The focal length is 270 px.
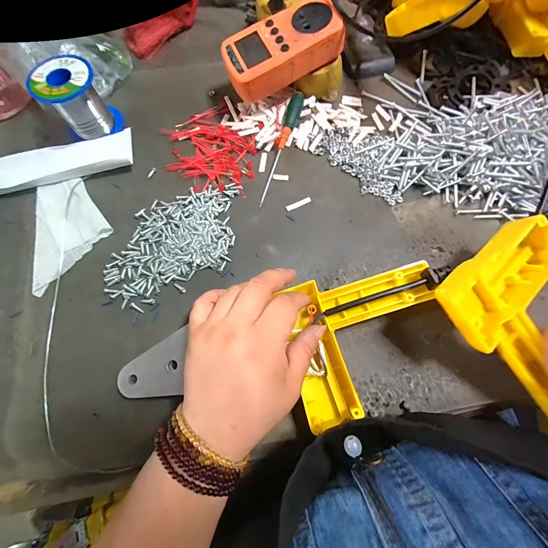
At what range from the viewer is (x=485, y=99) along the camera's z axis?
1.064ft

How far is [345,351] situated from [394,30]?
0.405m

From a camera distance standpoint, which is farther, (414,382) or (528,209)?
(528,209)

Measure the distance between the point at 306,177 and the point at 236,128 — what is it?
0.354 ft

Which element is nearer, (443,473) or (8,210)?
(443,473)

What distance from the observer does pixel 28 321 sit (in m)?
0.267

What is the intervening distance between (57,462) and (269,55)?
16.95 inches

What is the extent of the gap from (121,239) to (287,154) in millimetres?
208

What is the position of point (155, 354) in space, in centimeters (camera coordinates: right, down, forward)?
(-10.2, 6.9, 23.6)

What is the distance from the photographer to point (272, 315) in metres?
0.191

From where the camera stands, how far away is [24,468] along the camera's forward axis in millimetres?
228

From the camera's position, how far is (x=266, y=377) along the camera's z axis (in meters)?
0.174

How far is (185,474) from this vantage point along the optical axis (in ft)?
0.553

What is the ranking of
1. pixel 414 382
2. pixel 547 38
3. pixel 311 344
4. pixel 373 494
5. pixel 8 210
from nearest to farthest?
pixel 373 494, pixel 311 344, pixel 414 382, pixel 8 210, pixel 547 38

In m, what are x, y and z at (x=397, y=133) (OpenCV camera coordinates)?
(0.148, -0.168, 0.328)

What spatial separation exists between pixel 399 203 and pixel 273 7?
29.7cm

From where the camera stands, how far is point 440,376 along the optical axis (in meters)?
0.244

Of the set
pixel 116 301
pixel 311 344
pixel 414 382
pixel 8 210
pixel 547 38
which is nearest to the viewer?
pixel 311 344

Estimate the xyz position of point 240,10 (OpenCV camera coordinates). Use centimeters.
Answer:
(-5.2, -40.2, 41.8)

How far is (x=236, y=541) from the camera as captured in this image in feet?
0.566

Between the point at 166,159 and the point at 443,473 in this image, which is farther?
the point at 166,159

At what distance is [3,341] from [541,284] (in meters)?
0.470

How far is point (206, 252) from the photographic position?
277 millimetres
